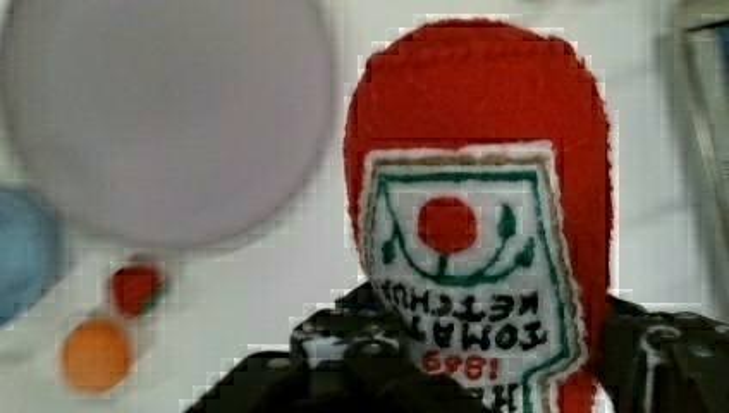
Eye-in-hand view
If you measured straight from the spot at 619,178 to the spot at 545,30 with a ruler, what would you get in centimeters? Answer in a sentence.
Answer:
I'd say 13.1 cm.
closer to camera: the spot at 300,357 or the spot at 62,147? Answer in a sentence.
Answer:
Pretty sure it's the spot at 300,357.
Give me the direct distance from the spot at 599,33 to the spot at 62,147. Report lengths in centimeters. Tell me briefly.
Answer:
Looks like 44.7 cm.
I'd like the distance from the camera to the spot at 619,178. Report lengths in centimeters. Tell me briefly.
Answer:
Around 41.3 cm.
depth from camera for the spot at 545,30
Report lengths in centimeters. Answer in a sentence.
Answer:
It's about 42.8 cm away.
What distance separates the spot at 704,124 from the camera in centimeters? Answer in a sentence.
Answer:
It's about 40.9 cm away.
